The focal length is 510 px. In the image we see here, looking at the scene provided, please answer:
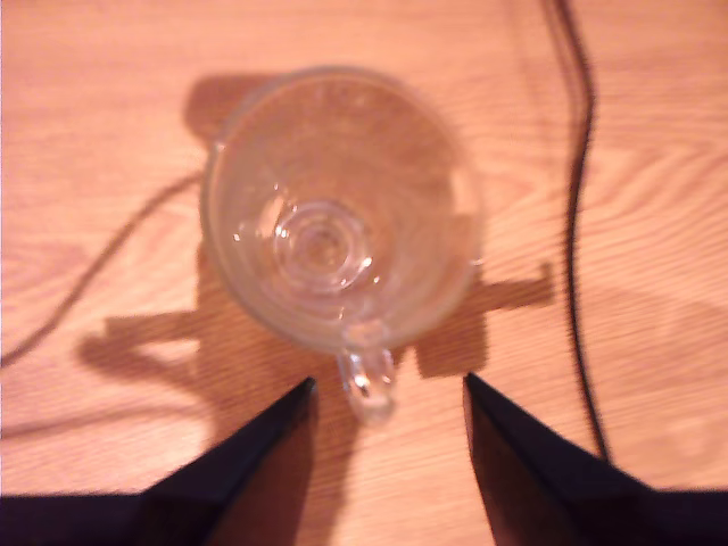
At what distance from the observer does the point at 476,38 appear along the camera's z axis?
242mm

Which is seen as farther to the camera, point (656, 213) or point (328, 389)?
point (656, 213)

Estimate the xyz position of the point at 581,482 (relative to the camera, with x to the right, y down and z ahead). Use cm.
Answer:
(3.2, 3.1, 8.1)

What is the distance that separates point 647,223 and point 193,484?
0.789ft

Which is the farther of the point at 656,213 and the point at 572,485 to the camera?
the point at 656,213

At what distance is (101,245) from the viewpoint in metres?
0.207

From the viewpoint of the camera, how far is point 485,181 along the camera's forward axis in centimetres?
23.8

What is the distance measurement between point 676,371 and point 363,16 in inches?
8.72

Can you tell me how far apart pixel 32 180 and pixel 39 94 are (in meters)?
0.035

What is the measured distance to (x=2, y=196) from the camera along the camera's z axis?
20.2 centimetres

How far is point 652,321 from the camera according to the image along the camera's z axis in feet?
0.812

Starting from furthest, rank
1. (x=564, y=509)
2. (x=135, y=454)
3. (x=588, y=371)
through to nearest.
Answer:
(x=588, y=371) → (x=135, y=454) → (x=564, y=509)

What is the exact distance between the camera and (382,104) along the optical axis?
232mm

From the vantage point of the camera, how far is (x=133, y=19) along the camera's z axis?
216mm

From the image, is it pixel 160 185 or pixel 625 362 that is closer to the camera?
pixel 160 185

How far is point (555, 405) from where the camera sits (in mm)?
236

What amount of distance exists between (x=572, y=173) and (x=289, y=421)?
0.196 m

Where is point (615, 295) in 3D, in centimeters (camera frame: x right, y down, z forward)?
(11.3, 0.5, 24.5)

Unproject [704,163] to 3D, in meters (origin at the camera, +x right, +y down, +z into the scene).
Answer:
(0.164, -0.060, 0.259)

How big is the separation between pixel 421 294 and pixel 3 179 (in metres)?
0.174

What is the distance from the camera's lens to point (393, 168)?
231 mm

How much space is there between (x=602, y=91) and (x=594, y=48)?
0.022 metres

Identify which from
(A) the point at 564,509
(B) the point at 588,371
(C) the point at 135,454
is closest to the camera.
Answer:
(A) the point at 564,509
